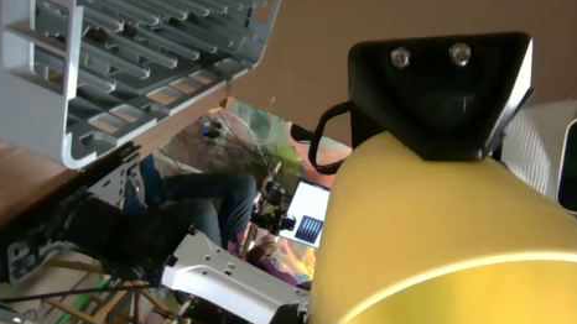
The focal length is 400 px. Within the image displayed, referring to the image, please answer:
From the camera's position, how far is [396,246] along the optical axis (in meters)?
0.07

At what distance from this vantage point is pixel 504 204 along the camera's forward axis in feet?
0.26

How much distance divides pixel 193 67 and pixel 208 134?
1.74m

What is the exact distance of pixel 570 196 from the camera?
0.16 meters

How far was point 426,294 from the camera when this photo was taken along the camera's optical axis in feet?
0.44

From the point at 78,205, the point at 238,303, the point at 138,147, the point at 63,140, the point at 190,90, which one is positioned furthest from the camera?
the point at 138,147

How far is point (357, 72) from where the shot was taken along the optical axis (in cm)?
14.8

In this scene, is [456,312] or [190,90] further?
[190,90]

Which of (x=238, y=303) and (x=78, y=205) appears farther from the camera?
(x=78, y=205)

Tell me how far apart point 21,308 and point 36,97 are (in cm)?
32.2

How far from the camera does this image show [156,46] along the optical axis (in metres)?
0.54

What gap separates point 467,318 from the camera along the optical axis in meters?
0.12

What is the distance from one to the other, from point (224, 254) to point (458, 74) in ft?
1.31

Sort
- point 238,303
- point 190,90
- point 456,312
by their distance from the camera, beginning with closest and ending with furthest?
point 456,312 < point 238,303 < point 190,90

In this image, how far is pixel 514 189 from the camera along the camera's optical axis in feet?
0.28

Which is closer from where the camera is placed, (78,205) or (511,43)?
(511,43)

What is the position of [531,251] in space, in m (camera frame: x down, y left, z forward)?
(0.014, -0.039, 0.062)

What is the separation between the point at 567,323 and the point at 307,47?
0.82 m

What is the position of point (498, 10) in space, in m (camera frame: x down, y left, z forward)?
(-0.281, -0.390, 0.737)

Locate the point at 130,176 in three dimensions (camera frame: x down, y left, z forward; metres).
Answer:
(0.022, 0.233, 0.606)

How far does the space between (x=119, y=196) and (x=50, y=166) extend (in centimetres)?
14.3

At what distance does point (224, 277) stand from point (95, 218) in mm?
174

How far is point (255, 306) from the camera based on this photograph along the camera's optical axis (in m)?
0.46
